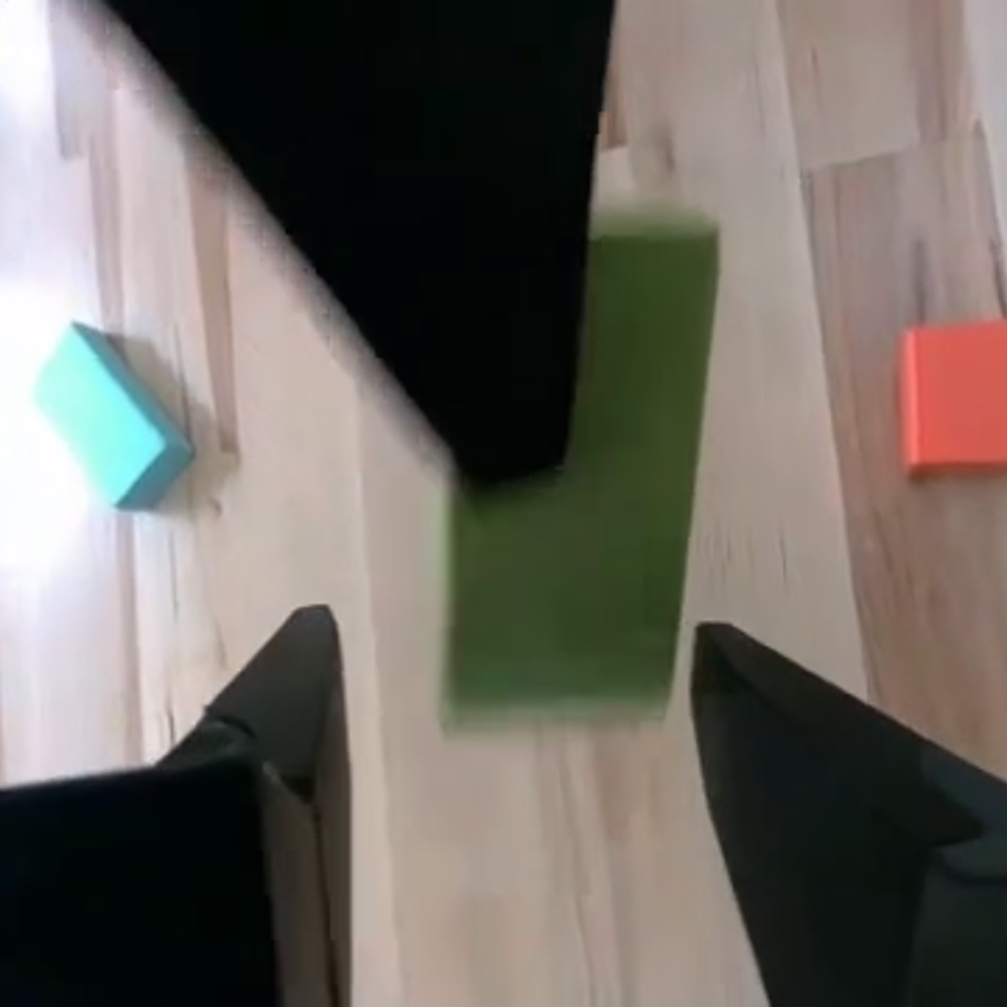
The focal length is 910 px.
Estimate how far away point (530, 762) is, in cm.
24.3
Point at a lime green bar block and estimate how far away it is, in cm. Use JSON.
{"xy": [569, 546], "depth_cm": 9.5}
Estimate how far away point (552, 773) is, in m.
0.241
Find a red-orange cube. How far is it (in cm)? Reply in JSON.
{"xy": [977, 367], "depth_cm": 18.6}
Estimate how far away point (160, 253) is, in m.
0.301
